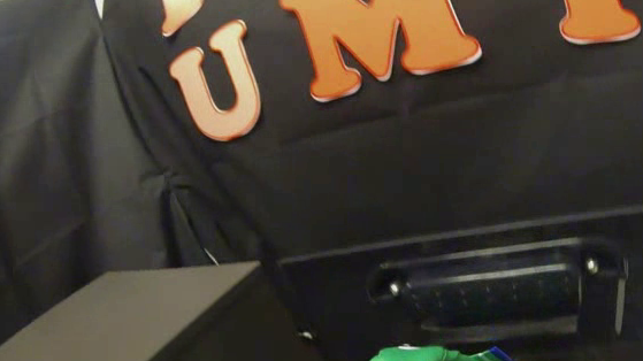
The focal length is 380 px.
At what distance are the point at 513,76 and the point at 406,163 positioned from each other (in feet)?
1.00

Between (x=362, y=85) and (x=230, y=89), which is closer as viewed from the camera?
(x=362, y=85)

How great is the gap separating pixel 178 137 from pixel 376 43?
2.440ft

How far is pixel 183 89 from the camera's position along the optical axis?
3.528ft

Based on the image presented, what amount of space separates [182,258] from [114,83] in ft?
2.44

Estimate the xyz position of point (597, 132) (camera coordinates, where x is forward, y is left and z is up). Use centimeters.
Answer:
(55.8, -49.9, 11.9)

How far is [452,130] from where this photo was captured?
0.71 metres

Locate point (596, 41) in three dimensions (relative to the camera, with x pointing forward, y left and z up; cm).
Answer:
(50.8, -47.1, 31.3)

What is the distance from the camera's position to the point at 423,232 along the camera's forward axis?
82.4 cm

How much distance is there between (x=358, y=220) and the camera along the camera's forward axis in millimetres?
908

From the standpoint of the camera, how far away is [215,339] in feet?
1.07

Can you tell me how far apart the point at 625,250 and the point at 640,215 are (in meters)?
0.04

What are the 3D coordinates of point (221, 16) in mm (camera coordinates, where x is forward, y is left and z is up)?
(917, 297, 509)

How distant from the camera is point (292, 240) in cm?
106.6

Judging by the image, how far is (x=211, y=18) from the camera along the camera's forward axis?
937mm

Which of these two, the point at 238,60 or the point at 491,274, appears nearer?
the point at 491,274

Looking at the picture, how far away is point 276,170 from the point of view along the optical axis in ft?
3.24

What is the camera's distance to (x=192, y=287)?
393mm

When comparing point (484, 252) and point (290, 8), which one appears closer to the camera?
point (484, 252)

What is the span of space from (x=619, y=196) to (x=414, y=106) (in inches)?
18.38

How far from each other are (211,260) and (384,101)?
2.921 ft

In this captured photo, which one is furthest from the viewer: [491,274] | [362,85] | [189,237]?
[189,237]

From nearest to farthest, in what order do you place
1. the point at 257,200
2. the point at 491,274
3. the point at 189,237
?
the point at 491,274
the point at 257,200
the point at 189,237
